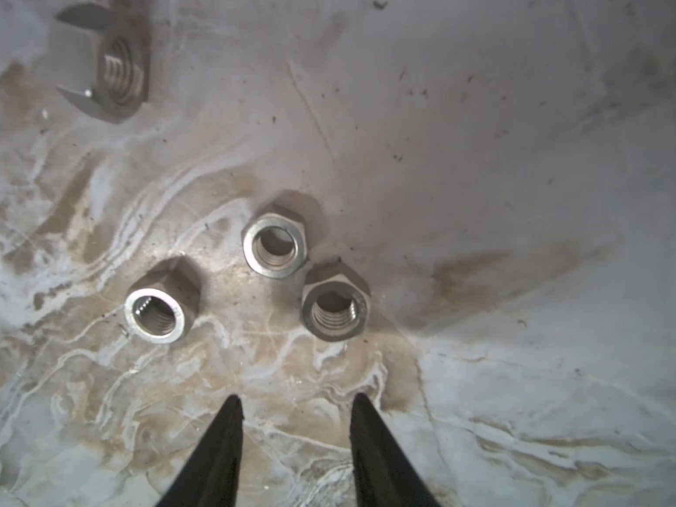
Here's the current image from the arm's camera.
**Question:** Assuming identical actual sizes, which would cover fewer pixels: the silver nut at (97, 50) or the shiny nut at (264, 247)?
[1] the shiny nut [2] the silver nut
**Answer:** [1] the shiny nut

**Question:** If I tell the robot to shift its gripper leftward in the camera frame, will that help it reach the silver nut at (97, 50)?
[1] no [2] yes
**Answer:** [2] yes

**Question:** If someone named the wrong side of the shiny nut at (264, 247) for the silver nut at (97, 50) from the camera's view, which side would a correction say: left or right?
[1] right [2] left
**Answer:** [2] left

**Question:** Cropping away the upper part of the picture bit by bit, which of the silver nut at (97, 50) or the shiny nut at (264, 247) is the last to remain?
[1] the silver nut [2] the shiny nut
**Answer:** [2] the shiny nut

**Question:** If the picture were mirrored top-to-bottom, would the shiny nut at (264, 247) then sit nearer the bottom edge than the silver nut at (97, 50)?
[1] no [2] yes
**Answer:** [1] no

